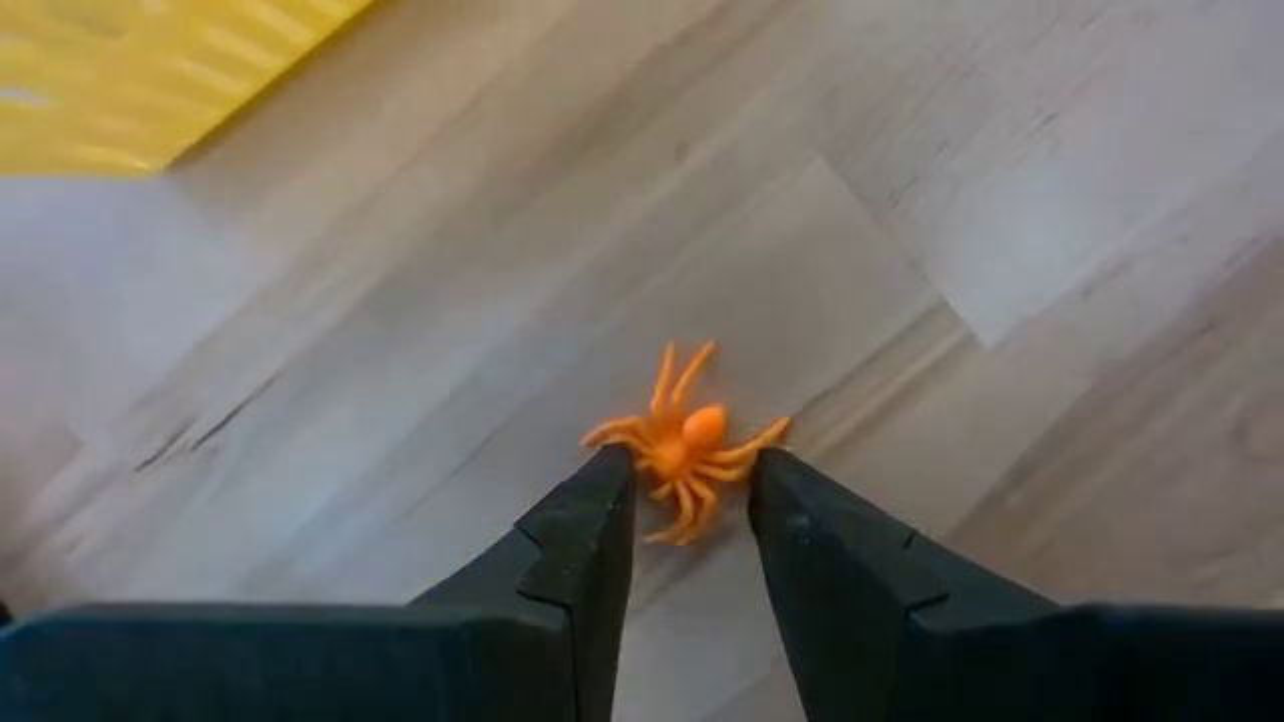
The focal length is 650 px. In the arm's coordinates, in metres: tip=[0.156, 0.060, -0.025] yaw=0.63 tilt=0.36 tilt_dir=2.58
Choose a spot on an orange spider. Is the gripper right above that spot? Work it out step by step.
Orange spider: at (675, 440)
Going straight down, the gripper lands at: (706, 479)
Error right in the image ~ -0.005 m
Error up in the image ~ 0.007 m
Image right, in the arm's axes = (cos(yaw), sin(yaw)) = (cos(0.63), sin(0.63)) = (0.808, 0.589)
Image up, in the arm's axes = (-sin(yaw), cos(yaw)) = (-0.589, 0.808)
Move = error right * image right + error up * image up = -0.005 * (0.808, 0.589) + 0.007 * (-0.589, 0.808) = (-0.008, 0.003) m
Target = tip + move = (0.156, 0.060) + (-0.008, 0.003) = (0.148, 0.063) m
Length of the move = sqrt((-0.008)**2 + 0.003**2) = 0.009 m
Lined up (within 0.02 m)? 0.009 < 0.02, so yes
